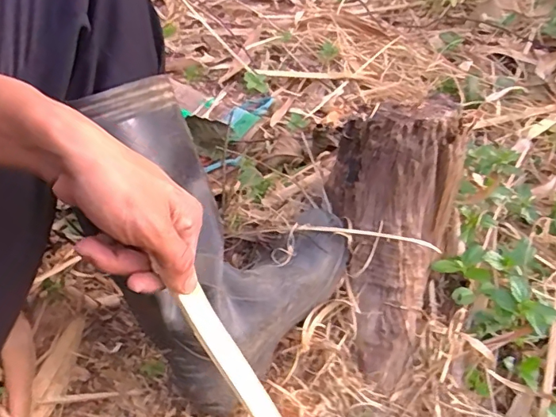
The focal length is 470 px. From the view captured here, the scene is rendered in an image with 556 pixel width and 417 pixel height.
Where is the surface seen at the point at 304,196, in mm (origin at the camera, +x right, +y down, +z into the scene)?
(37, -17, 652)

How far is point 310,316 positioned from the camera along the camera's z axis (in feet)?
1.766

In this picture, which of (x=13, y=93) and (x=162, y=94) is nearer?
(x=13, y=93)

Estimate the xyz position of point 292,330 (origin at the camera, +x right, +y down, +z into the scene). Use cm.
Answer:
(1.7, 14.2, 54.5)

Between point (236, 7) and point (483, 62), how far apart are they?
585mm

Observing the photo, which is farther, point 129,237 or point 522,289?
point 522,289

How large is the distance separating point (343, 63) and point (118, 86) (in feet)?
2.091

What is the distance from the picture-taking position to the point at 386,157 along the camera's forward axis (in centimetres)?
49.5

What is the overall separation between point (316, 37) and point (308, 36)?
0.056ft

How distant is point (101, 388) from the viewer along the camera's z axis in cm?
54.3

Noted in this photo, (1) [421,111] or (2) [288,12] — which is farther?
(2) [288,12]

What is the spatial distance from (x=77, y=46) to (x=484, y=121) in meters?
0.748

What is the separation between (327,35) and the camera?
1013 mm

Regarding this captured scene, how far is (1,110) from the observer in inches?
11.70

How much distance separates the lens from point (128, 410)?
0.528 metres

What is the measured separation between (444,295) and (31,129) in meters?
0.542

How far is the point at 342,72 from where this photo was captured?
0.943 metres

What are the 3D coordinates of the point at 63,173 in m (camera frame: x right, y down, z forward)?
(-0.138, -0.023, 0.304)

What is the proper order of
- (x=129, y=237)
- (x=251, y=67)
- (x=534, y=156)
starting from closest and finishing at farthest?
(x=129, y=237)
(x=534, y=156)
(x=251, y=67)

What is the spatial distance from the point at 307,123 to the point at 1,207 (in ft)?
1.854

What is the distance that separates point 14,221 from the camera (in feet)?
1.329

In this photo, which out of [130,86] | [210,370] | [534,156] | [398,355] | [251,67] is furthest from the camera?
[251,67]

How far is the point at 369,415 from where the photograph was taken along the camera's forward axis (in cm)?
52.9
